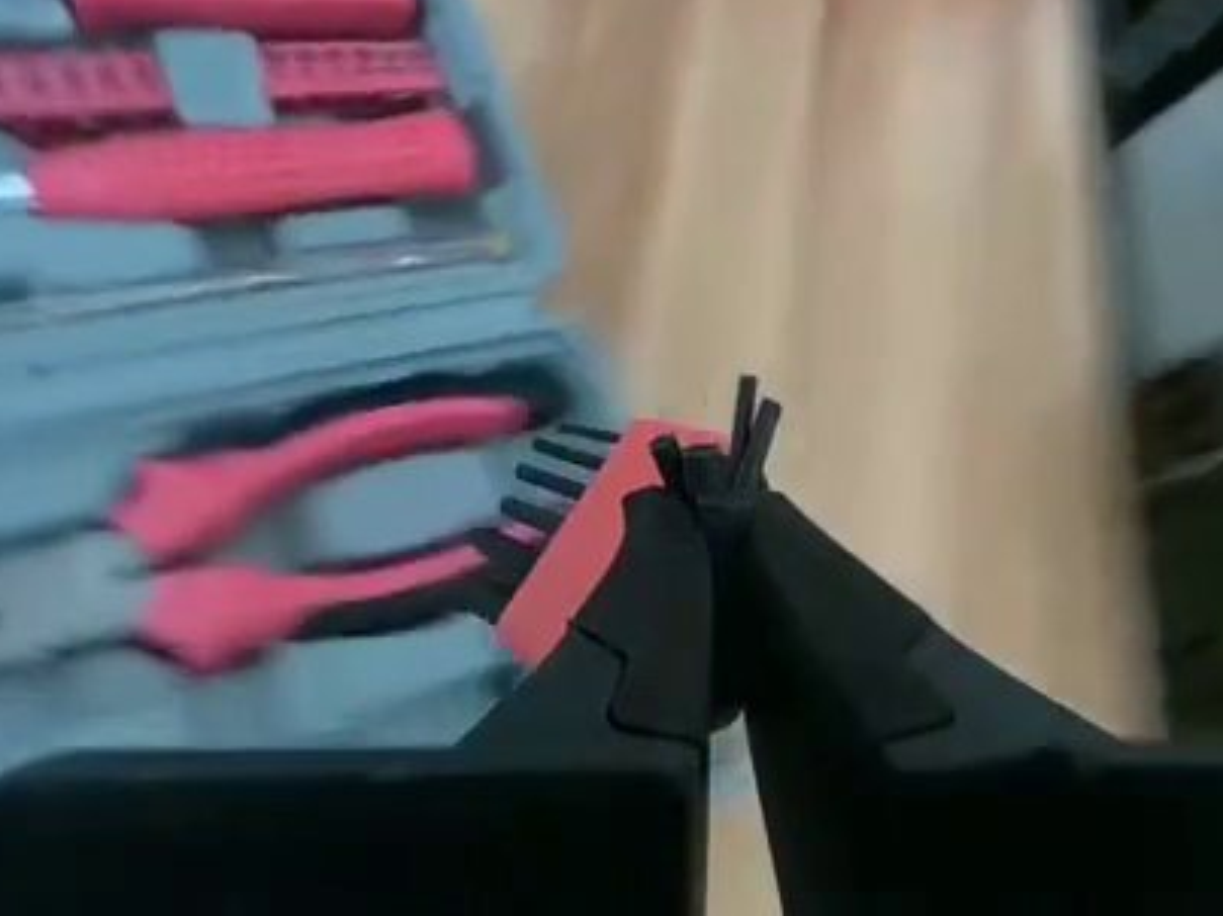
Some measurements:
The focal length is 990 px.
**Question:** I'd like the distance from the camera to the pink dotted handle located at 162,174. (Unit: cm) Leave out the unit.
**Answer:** 22.9

